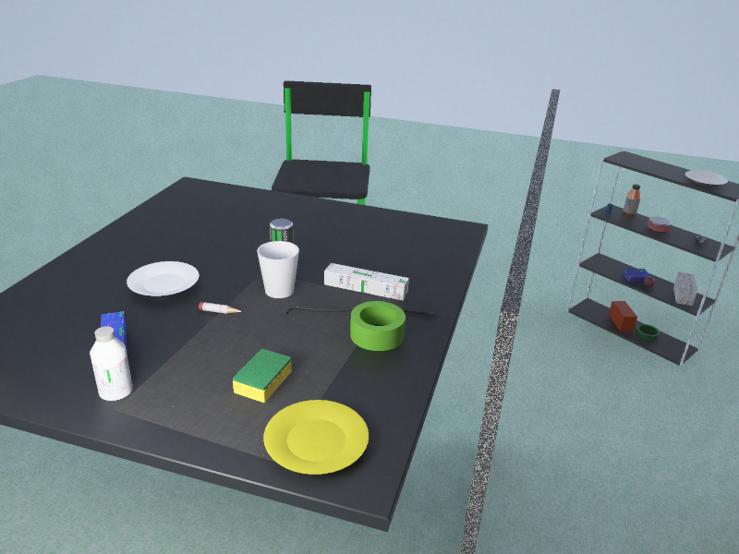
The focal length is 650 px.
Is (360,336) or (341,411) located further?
(360,336)

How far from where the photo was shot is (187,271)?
1511mm

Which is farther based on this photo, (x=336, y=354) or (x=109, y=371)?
(x=336, y=354)

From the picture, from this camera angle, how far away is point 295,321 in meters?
1.368

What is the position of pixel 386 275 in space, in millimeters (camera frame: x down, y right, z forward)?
(-3, 39, 1481)

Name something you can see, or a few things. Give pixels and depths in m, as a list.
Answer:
- bottle [110,366]: 1.098 m
- plate [163,278]: 1.496 m
- sponge [262,375]: 1.155 m
- cup [278,270]: 1.400 m

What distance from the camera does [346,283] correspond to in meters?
1.485

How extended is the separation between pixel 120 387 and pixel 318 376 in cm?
34.9

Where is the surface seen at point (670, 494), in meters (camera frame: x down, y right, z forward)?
(0.692, 0.957, 2.056)

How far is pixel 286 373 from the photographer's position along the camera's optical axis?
1.200 m

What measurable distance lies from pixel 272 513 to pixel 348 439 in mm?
1005

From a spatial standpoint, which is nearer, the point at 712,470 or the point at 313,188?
the point at 712,470

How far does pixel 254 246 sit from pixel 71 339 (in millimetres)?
523

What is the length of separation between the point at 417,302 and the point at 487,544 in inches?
33.73

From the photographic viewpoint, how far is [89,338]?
1289 millimetres

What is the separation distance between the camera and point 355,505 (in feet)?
3.135

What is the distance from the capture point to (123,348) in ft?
3.655

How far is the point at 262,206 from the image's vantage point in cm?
188.3
